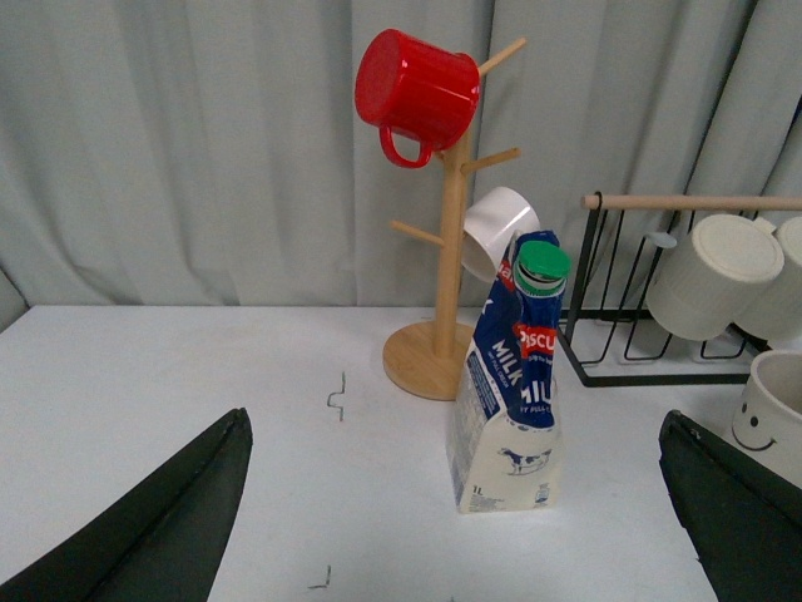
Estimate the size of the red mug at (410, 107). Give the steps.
True size ≈ 8.4 cm
Edge pixels: (392, 160), (432, 45)
Size in pixels = √((432 - 392)² + (160 - 45)²) = 122 px
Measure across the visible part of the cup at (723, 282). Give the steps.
True size ≈ 7.6 cm
Edge pixels: (682, 241), (746, 305)
Size in pixels = √((746 - 682)² + (305 - 241)²) = 91 px
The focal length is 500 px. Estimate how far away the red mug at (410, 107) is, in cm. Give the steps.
Depth = focal length × true size / size in pixels = 500 × 8.4 / 122 = 34.4 cm
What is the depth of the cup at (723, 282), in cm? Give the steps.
Depth = focal length × true size / size in pixels = 500 × 7.6 / 91 = 41.8 cm
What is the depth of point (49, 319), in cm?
60.2
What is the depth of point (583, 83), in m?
0.456
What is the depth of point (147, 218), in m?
0.532
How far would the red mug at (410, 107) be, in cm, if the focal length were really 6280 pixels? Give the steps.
Depth = focal length × true size / size in pixels = 6280 × 8.4 / 122 = 432.4 cm
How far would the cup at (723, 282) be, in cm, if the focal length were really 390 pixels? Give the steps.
Depth = focal length × true size / size in pixels = 390 × 7.6 / 91 = 32.6 cm
